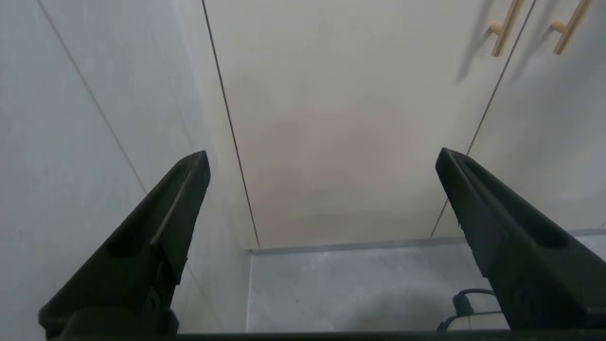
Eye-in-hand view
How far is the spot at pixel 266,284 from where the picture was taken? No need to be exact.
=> Approximately 745 mm
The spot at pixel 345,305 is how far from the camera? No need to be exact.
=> Approximately 718 mm
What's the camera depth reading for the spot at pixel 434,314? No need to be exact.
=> Approximately 708 mm
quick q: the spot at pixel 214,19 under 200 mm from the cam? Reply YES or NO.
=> NO
